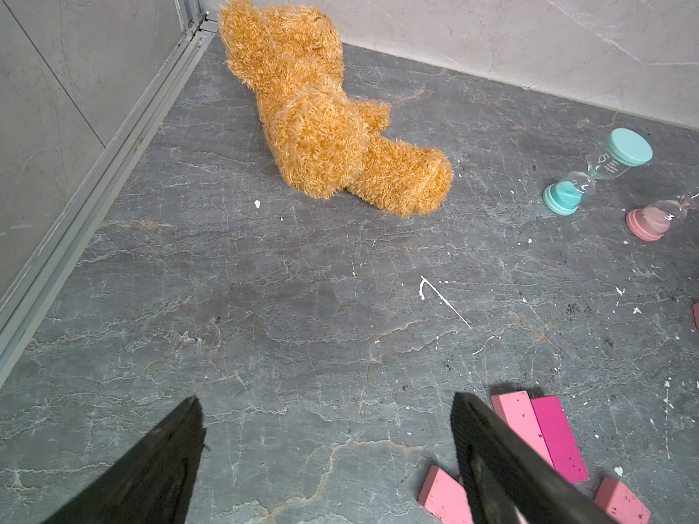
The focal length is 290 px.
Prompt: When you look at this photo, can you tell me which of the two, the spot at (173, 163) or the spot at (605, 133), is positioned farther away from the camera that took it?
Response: I'd go with the spot at (605, 133).

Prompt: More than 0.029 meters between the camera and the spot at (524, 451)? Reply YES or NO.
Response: YES.

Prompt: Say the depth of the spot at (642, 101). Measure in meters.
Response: The depth is 0.514 meters.

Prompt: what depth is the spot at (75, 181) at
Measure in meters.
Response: Somewhere near 0.346 meters.

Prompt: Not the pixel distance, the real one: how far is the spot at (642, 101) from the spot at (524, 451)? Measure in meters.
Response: Roughly 0.698 meters in a straight line.

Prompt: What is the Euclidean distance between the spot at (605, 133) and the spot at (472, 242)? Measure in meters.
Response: About 0.334 meters, straight-line.

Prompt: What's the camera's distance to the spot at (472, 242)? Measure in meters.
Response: I'd say 0.354 meters.

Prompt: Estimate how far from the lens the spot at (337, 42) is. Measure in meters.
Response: Close to 0.329 meters.

